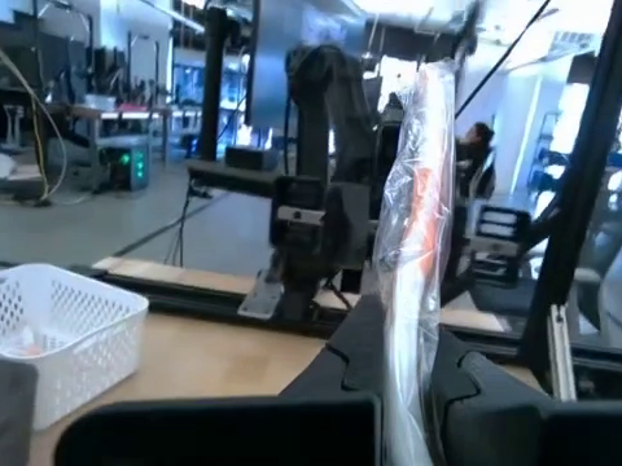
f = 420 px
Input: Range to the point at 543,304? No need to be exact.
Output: 0.57m.
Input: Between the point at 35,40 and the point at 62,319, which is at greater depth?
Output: The point at 35,40.
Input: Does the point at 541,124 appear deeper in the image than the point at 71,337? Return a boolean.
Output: True
